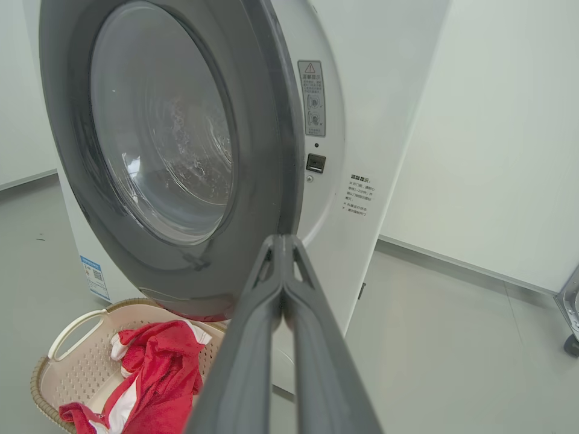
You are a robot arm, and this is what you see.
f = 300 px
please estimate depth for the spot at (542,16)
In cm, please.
68.9
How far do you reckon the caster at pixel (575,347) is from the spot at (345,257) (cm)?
82.8
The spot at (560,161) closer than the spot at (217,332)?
no
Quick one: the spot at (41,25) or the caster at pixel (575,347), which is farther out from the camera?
caster at pixel (575,347)
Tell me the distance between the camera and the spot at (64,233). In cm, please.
92.2
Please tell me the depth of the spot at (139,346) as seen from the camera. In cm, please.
50.3
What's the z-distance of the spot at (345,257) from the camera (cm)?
38.6
